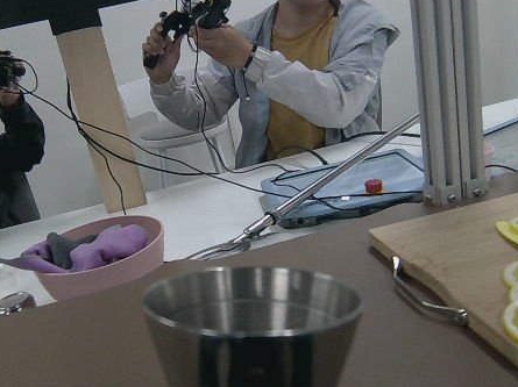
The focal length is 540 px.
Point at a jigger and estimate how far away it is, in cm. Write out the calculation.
Pixel: (250, 341)
Opposite edges: (164, 371), (340, 371)
Apparent size = 340 - 164 = 176 px
Physical size: about 4.0 cm
Distance from the camera = focal length * physical size / apparent size = 540 * 4.0 / 176 = 12.3 cm
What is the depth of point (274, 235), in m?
0.865
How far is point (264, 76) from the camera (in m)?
1.167
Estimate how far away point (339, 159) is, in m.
1.201
